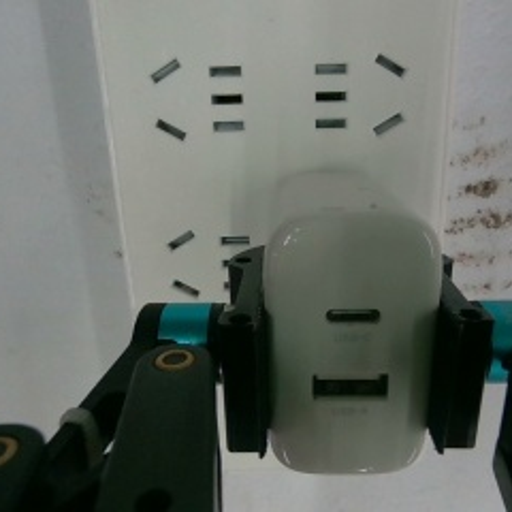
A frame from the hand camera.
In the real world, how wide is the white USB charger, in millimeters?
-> 30 millimeters
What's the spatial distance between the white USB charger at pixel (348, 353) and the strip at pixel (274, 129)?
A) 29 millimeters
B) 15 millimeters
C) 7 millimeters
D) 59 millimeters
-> D
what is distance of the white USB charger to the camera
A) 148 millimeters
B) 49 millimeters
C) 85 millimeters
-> C
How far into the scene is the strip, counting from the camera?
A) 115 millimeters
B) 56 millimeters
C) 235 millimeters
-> A
